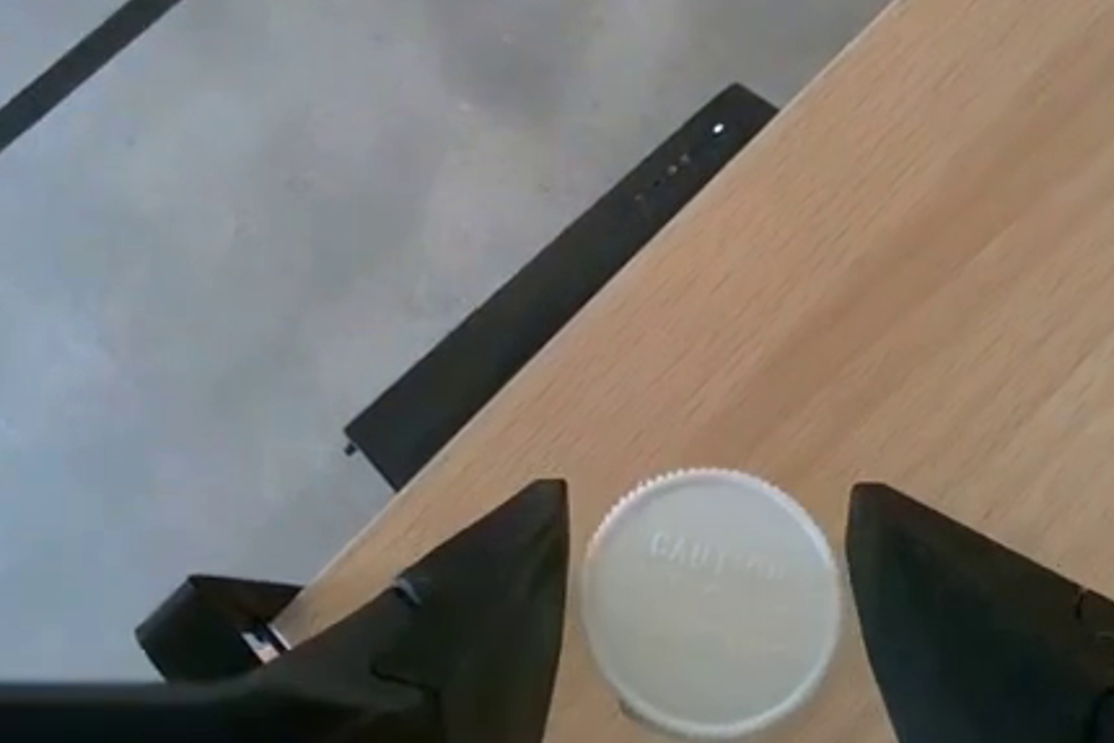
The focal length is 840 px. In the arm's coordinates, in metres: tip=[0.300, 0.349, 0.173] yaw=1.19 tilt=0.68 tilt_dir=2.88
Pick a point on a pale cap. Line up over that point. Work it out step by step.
Pale cap: pixel (713, 604)
Spot straight below the gripper: (725, 523)
Error right in the picture ≈ -0.001 m
Error up in the picture ≈ -0.012 m
Picture right, in the arm's axes = (cos(yaw), sin(yaw)) = (cos(1.19), sin(1.19)) = (0.372, 0.928)
Picture up, in the arm's axes = (-sin(yaw), cos(yaw)) = (-0.928, 0.372)
Move = error right · picture right + error up · picture up = -0.001 · (0.372, 0.928) + (-0.012) · (-0.928, 0.372) = (0.011, -0.005) m
Target = tip + move = (0.300, 0.349) + (0.011, -0.005) = (0.311, 0.344) m
Length of the move = √(0.011² + (-0.005)²) = 0.012 m
Lined up to begin with (within 0.02 m)? 0.012 < 0.02, so yes
